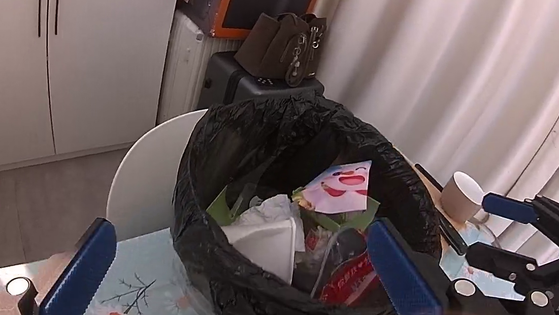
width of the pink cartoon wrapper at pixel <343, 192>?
70 mm.
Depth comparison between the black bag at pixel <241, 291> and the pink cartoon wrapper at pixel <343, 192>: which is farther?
The pink cartoon wrapper.
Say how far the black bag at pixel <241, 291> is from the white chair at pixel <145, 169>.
280 mm.
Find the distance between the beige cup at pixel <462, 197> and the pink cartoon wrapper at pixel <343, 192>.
398 mm.
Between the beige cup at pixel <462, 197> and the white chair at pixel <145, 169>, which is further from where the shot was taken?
The beige cup.
